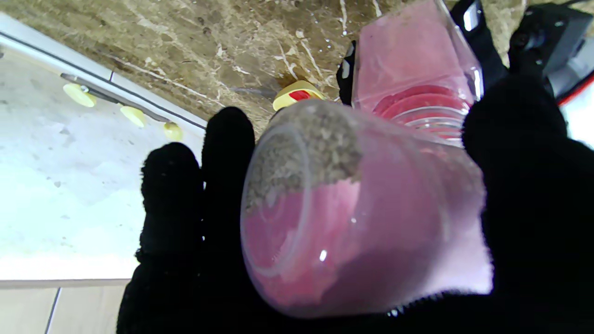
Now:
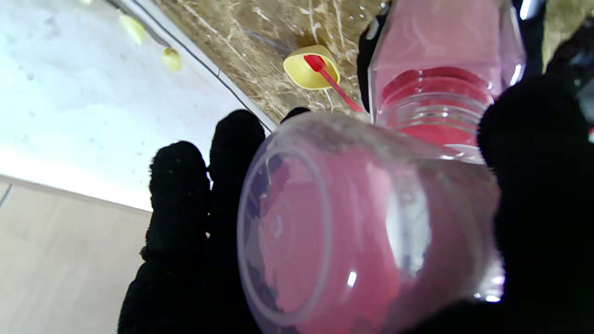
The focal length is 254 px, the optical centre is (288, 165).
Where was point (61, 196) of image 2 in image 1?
[104, 285]
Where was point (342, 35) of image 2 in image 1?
[317, 67]
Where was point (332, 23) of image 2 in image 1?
[305, 60]
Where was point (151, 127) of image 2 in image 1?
hidden
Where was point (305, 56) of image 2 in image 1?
[290, 94]
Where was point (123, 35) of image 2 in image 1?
[127, 123]
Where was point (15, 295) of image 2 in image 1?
out of view
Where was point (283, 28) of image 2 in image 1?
[264, 76]
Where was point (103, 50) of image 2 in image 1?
[113, 141]
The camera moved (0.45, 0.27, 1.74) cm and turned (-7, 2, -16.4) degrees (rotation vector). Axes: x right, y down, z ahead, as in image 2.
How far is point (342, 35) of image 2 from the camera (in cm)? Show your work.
Match in image 1: (317, 67)
Lens distortion: small
Without the rotation = (317, 67) rotated by (7, -2, 16.4) degrees = (342, 42)
Shift in y = 42 - 35 = 7 px, too small to triangulate
Depth ≈ 39.3 cm
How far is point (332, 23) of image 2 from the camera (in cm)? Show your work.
Match in image 1: (305, 60)
Lens distortion: small
Without the rotation = (305, 60) rotated by (7, -2, 16.4) degrees = (332, 31)
Shift in y = 31 - 23 = 8 px, too small to triangulate
Depth ≈ 37.8 cm
